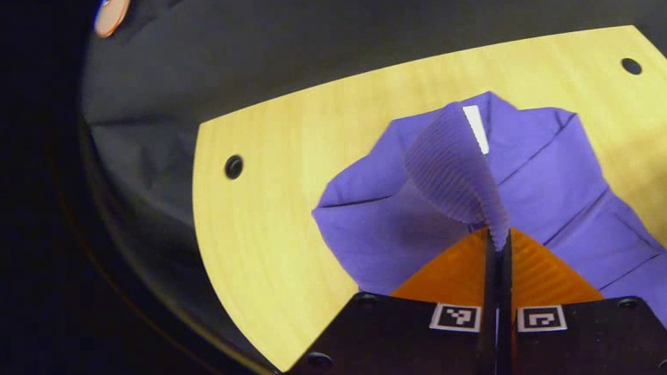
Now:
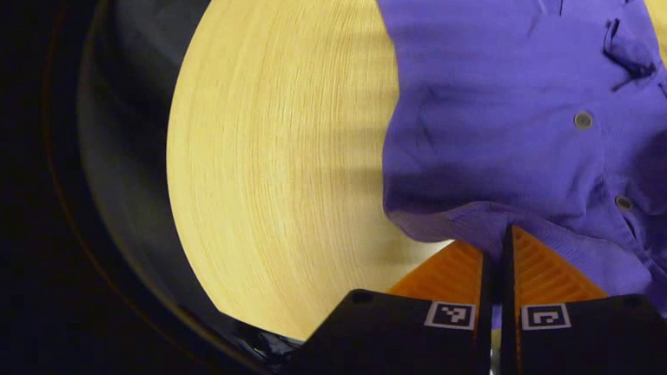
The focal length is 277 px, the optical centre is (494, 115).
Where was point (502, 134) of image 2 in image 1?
hidden
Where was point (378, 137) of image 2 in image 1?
hidden
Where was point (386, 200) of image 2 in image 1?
hidden
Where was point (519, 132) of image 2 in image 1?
hidden
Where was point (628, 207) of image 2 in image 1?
hidden
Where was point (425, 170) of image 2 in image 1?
hidden
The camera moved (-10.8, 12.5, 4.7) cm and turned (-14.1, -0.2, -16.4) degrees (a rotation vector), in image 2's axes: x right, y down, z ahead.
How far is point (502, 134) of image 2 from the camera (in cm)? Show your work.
Same point in image 1: hidden, so can't triangulate
Estimated depth ~ 29.0 cm
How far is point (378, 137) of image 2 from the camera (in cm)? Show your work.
Same point in image 1: hidden, so can't triangulate
Estimated depth ~ 28.1 cm
